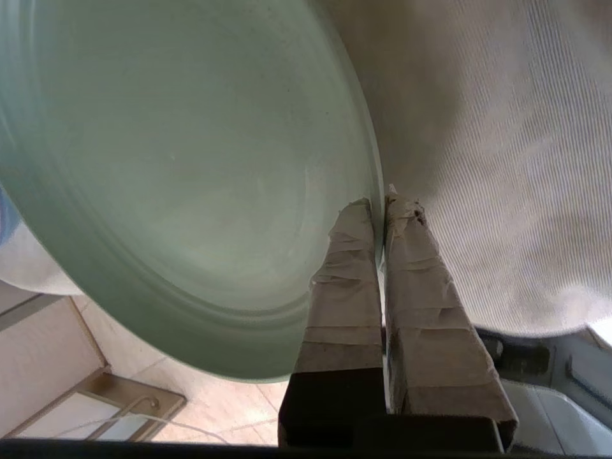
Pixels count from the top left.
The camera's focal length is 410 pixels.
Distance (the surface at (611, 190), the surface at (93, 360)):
1805 mm
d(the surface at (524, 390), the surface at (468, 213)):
385 mm
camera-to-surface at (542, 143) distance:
93 mm
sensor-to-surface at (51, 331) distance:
1491 mm
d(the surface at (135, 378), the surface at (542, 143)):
1713 mm
